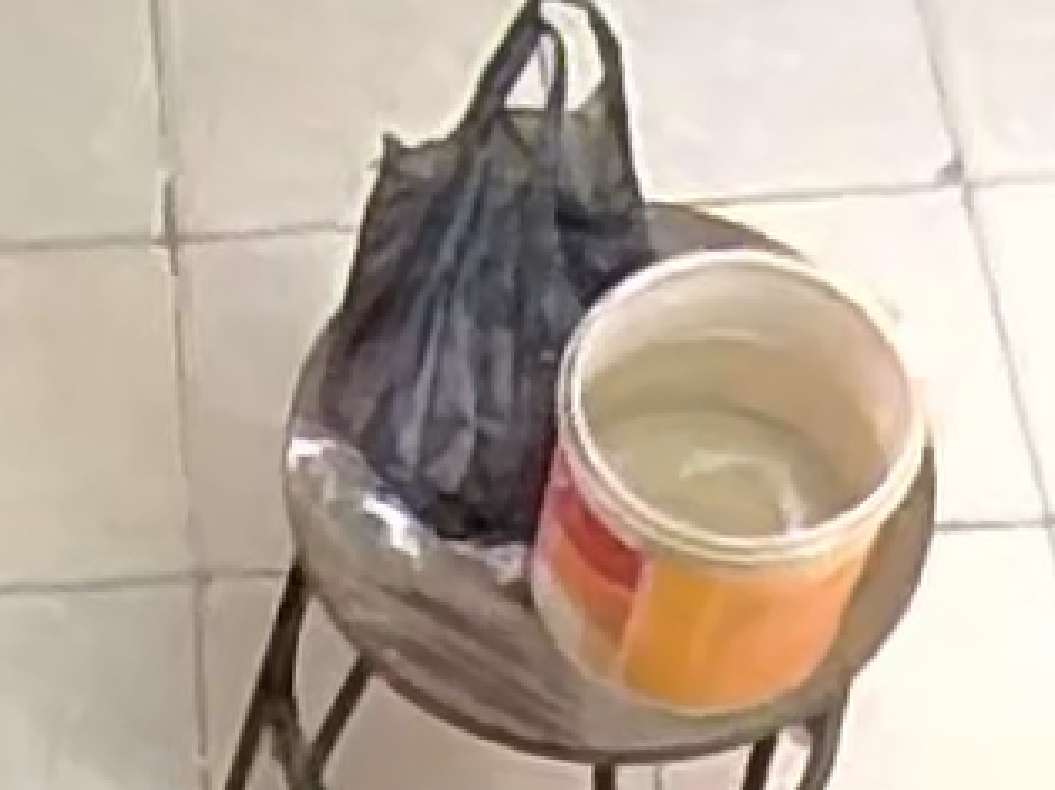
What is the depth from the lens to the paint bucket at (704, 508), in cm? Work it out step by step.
Edges: (727, 249), (727, 713)
Real span parallel to the image plane ≈ 21.4 cm
Apparent span = 713 − 249 = 464 px
Focal length ≈ 2500 px
Distance = focal length × real span ÷ apparent span = 2500 × 21.4 ÷ 464 = 115.3 cm
